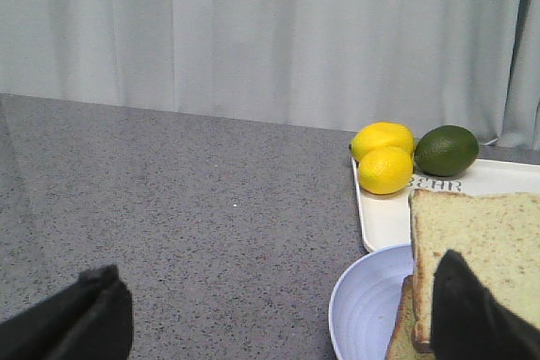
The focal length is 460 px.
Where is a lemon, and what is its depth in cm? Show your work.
Location: (385, 168)
Edge pixels: (358, 170), (412, 170)
Size in the image = 412 - 358 = 54 px
Actual size ≈ 6.4 cm
Depth = focal length · actual size / size in the image = 460 · 6.4 / 54 = 54.5 cm
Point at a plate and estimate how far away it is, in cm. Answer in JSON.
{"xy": [365, 297], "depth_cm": 38.5}
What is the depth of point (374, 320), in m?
0.371
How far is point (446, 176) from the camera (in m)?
0.618
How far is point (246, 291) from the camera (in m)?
0.394
